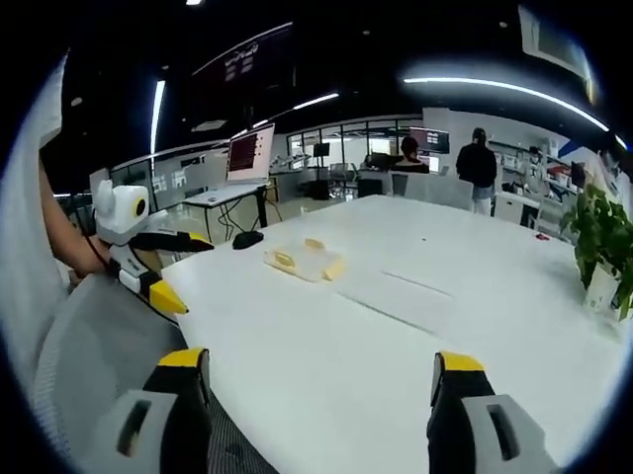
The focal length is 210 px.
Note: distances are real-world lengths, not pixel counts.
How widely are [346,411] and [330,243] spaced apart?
0.425m

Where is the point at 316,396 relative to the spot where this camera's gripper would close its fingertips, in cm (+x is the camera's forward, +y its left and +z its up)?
(5.5, 1.5, -9.8)

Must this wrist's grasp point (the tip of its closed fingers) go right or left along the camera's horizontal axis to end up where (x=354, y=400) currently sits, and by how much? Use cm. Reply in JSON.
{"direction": "right", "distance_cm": 2.5}

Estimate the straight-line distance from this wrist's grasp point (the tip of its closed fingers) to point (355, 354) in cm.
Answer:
13.0

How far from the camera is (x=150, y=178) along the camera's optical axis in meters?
3.916

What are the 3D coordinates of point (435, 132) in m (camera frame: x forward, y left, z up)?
(2.368, -1.734, 1.783)

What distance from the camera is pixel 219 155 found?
477.6cm

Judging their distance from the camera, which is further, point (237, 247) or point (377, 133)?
point (377, 133)

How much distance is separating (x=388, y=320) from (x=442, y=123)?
16.789ft

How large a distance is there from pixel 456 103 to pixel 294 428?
5.373 metres

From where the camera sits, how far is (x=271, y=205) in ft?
15.822

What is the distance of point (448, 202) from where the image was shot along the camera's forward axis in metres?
1.050

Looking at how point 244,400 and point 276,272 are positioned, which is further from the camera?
point 276,272

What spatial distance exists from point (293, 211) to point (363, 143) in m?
2.849

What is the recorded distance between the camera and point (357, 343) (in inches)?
9.77

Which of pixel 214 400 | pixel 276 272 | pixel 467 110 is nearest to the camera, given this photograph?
pixel 214 400

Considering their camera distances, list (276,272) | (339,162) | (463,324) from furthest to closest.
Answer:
(339,162) → (276,272) → (463,324)

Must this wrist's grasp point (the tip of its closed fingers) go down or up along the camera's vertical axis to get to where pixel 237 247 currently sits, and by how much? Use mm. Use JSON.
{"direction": "up", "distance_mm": 69}

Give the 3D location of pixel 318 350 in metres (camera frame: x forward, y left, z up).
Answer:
(0.244, 0.000, -0.124)

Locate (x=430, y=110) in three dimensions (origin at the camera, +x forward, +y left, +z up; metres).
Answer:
(3.490, -2.600, 3.322)

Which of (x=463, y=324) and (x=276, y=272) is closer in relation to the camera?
(x=463, y=324)

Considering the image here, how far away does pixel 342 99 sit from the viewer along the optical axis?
4292mm

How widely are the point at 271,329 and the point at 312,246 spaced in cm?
26.1

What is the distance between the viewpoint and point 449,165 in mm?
3543

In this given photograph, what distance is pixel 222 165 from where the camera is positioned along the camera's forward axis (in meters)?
4.864

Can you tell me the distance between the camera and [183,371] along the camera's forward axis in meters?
0.068

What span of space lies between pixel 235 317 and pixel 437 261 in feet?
1.393
